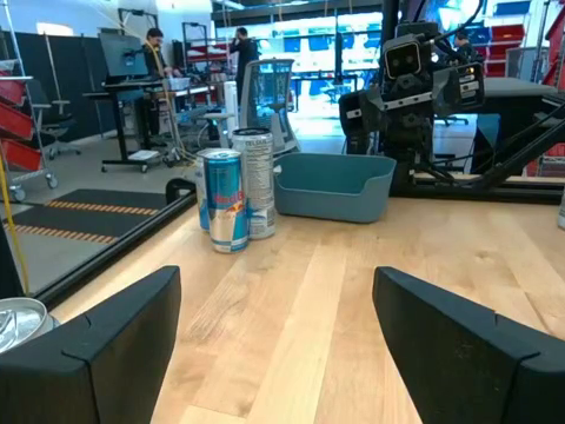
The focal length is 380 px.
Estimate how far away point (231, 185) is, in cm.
54.0
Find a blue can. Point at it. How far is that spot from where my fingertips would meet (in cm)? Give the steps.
Where the fingertips would meet: at (285, 282), depth ≈ 11.0 cm
Blue can: at (221, 159), depth ≈ 52.5 cm
Ahead = object depth - fingertip depth = 52.5 - 11.0 = 41.5 cm
Right of the fingertips ≈ -4.9 cm
Down from the fingertips ≈ -9.6 cm
Straight-line distance = √(ahead² + right² + down²) = √(41.5² + (-4.9)² + (-9.6)²) = 42.9 cm
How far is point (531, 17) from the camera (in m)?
3.040
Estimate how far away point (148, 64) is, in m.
4.001
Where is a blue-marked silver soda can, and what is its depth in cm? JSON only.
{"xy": [7, 322], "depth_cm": 20.4}
